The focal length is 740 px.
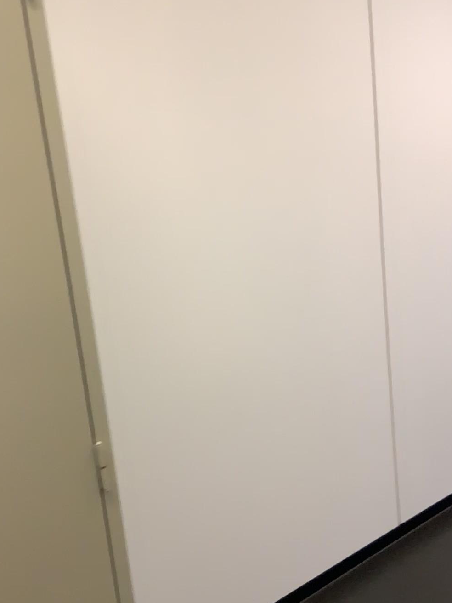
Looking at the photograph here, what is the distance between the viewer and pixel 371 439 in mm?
2532

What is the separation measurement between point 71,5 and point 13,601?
4.08 feet

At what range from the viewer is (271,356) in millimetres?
2189

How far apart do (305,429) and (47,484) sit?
1250mm

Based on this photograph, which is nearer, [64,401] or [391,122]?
[64,401]

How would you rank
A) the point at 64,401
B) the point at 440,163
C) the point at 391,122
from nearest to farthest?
1. the point at 64,401
2. the point at 391,122
3. the point at 440,163

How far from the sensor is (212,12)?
193 cm

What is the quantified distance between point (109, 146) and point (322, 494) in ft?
4.35

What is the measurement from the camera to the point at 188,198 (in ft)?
6.36

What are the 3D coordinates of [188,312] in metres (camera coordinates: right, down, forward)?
(-0.10, 0.03, 1.97)

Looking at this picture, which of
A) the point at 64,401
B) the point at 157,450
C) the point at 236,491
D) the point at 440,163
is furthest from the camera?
the point at 440,163

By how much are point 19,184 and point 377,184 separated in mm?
1546

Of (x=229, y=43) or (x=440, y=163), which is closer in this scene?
(x=229, y=43)

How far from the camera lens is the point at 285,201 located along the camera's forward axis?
2.16 metres

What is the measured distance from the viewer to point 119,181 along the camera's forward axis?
5.87ft

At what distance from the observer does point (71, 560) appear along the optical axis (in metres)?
1.23

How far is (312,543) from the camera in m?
2.39

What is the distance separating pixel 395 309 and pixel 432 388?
40cm

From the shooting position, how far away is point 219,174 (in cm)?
200

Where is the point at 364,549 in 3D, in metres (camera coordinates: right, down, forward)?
(0.48, 0.86, 2.54)

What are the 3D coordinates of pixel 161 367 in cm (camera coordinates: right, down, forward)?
(-17, 17, 193)

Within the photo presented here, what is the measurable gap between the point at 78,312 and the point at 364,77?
149 centimetres
